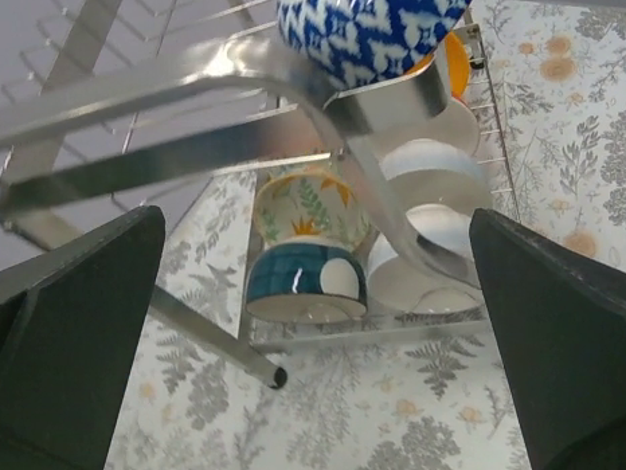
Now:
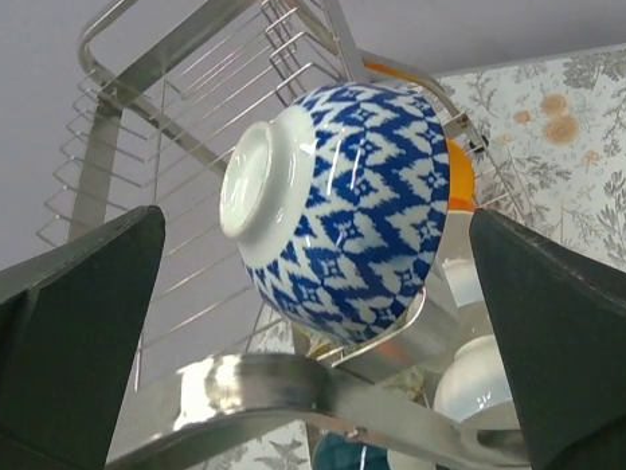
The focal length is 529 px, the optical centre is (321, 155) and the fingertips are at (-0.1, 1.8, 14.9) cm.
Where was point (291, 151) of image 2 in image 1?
out of view
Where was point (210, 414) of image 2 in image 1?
[228, 70]
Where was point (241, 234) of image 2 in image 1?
out of view
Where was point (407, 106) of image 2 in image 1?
out of view
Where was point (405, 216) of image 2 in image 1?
out of view
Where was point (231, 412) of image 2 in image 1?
[250, 76]
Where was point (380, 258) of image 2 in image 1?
[411, 8]
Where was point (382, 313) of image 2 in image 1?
[393, 64]
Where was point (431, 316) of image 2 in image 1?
[431, 83]
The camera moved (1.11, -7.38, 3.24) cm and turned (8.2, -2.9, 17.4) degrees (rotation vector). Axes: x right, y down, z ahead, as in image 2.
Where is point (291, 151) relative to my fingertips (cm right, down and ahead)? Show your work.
Match in image 1: out of view, so can't triangulate
Depth by eye ≈ 19.7 cm
Right of the camera = (x - centre x) * depth / focal length = (291 - 321) * 19.7 / 529 = -1.1 cm
Down from the camera = (y - centre y) * depth / focal length = (151 - 155) * 19.7 / 529 = -0.1 cm
From the fingertips = (right, down, depth) - fingertips = (-1.1, -0.1, 19.7) - (-0.1, 1.8, 14.9) = (-1.0, -1.9, 4.8) cm
Is that point where the fingertips would close? no
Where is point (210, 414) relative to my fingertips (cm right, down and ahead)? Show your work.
Match in image 1: (228, 70)
Lens distortion: small
Without the rotation = (228, 70) rotated by (-8.2, 2.9, -17.4) degrees = (246, 173)
Shift in y = 173 - 414 = -241 px
Pixels from centre = 173 - 155 = 18 px
Depth = (focal length * move down - pixels from centre * move ahead) / shift = (529 * (-7.38) - 18 * 3.24) / (-241) = (-3904.02 - 58.32) / (-241) = -3962.34 / (-241) = 16.4 cm
Right of the camera = (x - centre x) * depth / focal length = (210 - 321) * 16.4 / 529 = -3.4 cm
Down from the camera = (y - centre y) * depth / focal length = (414 - 155) * 16.4 / 529 = 8.0 cm
From the fingertips = (right, down, depth) - fingertips = (-3.4, 8.0, 16.4) - (-0.1, 1.8, 14.9) = (-3.3, 6.2, 1.5) cm
Is that point where the fingertips would close? no
